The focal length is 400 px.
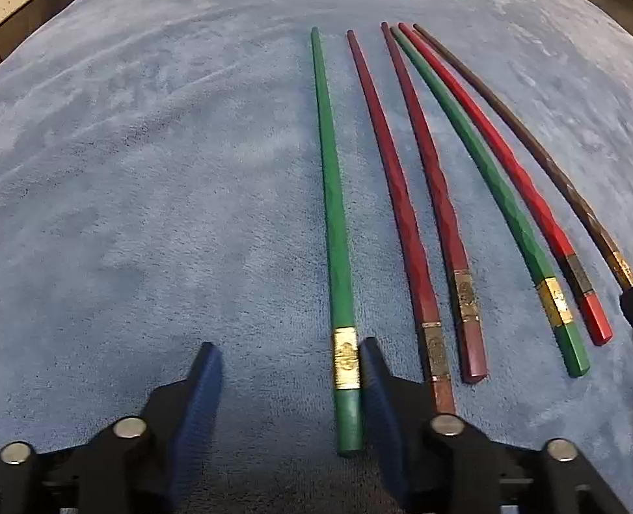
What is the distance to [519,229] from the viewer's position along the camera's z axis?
0.153 meters

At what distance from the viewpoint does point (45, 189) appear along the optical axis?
0.496 ft

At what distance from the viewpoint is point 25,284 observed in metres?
0.126

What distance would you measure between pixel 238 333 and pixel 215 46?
184 mm

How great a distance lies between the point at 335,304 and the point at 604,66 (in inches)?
13.96

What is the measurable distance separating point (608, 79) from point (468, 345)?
0.306 meters

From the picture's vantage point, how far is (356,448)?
0.108 meters

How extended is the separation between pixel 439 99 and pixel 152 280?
172 mm

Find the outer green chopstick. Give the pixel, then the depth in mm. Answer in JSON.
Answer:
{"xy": [334, 215], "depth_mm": 151}

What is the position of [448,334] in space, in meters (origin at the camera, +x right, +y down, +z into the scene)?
(0.045, 0.026, 0.130)

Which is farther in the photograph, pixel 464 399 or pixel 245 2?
pixel 245 2

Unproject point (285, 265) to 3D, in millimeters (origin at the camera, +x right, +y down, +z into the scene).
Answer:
(-11, 3, 140)

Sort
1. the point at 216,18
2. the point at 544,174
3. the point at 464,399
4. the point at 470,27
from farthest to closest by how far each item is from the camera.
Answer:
the point at 470,27
the point at 216,18
the point at 544,174
the point at 464,399

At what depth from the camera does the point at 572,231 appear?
0.160m

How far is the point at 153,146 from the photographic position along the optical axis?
0.167m

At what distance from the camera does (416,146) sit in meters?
0.178

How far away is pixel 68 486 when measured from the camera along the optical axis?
0.189 feet

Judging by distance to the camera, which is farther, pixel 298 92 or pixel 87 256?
pixel 298 92
